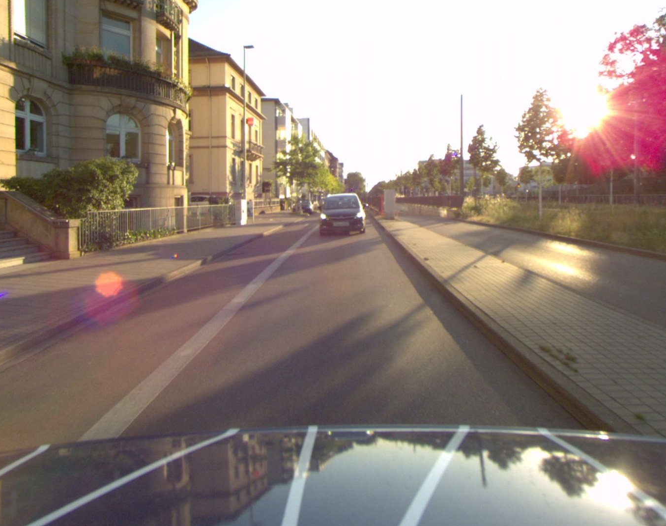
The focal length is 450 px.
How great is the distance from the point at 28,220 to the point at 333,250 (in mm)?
7944

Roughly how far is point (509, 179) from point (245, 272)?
68025 millimetres

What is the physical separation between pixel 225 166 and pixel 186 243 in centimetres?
2050

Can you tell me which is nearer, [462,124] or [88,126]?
[88,126]

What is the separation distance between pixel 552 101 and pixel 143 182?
18.6 m

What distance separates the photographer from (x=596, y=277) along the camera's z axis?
28.5ft

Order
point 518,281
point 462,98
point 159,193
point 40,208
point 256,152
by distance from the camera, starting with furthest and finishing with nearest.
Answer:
1. point 256,152
2. point 462,98
3. point 159,193
4. point 40,208
5. point 518,281

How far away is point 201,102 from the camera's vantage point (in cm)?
3358

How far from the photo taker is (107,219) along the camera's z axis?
12.0 m

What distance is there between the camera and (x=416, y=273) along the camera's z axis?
9.29 metres

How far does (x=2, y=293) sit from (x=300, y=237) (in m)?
11.7

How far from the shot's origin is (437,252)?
11.5m

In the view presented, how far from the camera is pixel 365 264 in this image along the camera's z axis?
35.4ft

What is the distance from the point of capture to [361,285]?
27.8ft

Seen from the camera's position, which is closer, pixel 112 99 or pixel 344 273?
pixel 344 273

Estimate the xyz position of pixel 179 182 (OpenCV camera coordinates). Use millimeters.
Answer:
(-6815, -3560, 19088)

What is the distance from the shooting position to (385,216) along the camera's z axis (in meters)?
26.5

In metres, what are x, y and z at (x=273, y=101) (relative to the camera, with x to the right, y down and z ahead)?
(-7.57, -20.03, 53.19)

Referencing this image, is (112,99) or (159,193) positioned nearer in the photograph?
(112,99)

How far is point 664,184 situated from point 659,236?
56.2 metres

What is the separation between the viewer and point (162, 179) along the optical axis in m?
17.8

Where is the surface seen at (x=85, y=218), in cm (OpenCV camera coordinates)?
(-615, -111, 1074)

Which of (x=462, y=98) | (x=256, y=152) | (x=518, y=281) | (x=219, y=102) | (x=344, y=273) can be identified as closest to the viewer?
(x=518, y=281)
